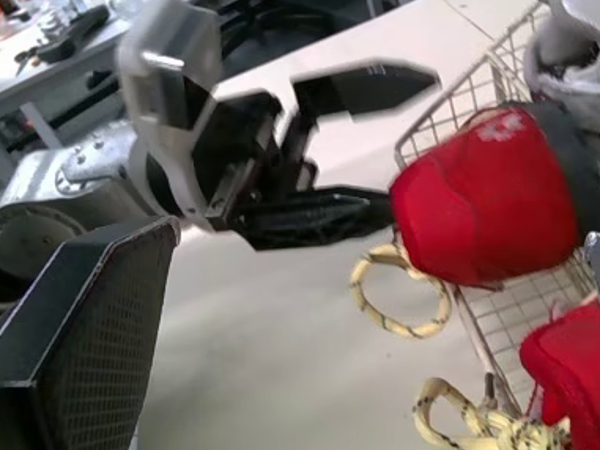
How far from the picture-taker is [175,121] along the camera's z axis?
0.815 ft

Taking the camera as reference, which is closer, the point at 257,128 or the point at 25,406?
the point at 25,406

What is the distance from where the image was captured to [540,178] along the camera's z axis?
196mm

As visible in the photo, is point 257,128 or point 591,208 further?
point 257,128

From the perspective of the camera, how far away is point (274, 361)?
15.73 inches

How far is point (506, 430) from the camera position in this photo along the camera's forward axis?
16.7 centimetres

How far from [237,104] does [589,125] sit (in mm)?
158

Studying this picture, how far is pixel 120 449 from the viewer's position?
0.080 meters

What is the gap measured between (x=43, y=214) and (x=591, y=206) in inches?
10.00

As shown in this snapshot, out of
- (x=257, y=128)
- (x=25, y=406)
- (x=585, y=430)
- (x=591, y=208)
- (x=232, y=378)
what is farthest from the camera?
(x=232, y=378)

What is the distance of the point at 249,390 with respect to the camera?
1.282ft

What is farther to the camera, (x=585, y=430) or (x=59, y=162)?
(x=59, y=162)

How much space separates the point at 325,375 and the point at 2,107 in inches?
40.81

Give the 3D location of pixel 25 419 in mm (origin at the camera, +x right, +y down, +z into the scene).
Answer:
(-27, 19, 63)

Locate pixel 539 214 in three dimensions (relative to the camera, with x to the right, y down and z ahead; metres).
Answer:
(0.079, -0.003, 0.197)

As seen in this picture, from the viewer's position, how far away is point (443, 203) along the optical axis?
207 mm

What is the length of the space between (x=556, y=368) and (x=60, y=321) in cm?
11.2

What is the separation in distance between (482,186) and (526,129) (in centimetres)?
2.5

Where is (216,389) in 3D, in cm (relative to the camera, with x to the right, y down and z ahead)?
(-5.4, 10.7, 40.4)

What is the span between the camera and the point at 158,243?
0.096m

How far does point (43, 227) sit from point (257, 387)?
6.34 inches

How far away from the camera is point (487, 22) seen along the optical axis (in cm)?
61.7

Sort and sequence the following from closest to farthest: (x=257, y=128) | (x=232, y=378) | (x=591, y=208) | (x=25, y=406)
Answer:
(x=25, y=406), (x=591, y=208), (x=257, y=128), (x=232, y=378)
